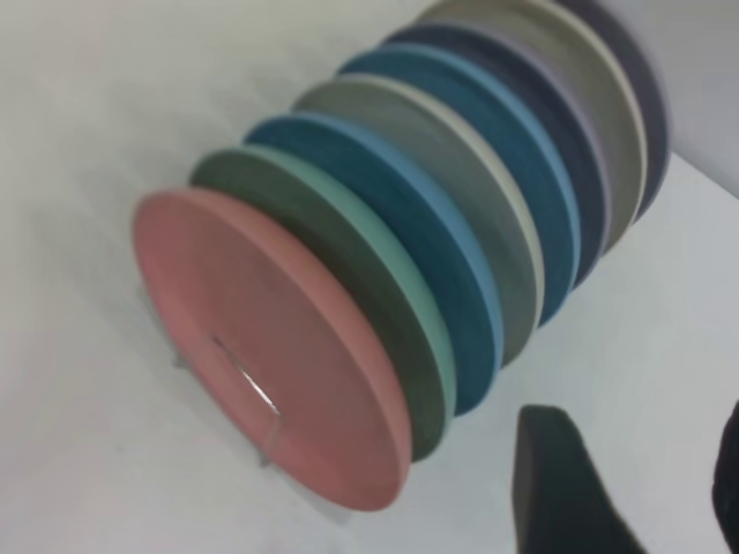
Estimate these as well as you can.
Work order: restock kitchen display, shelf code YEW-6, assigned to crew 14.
(1) Find the difference in distance from the camera, pixel (x=300, y=424) versus pixel (x=238, y=172). Measure in centimetres. No need to be exact. Leave out the unit.
Solution: 7
(2) quick q: pixel (x=288, y=386) under 20 centimetres from the cam?
Solution: No
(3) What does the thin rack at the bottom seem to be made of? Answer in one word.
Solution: Metal
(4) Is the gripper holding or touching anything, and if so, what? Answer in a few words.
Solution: Nothing, it looks empty
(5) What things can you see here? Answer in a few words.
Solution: Colorful plates in a wire rack
(6) Does pixel (x=539, y=25) sit beyond the 90 centimetres mark from the camera?
Solution: No
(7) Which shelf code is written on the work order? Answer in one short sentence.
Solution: The shelf code is YEW-6.
(8) Less than 70 centimetres between the lens and the plate @ (x=267, y=347)?
Solution: Yes
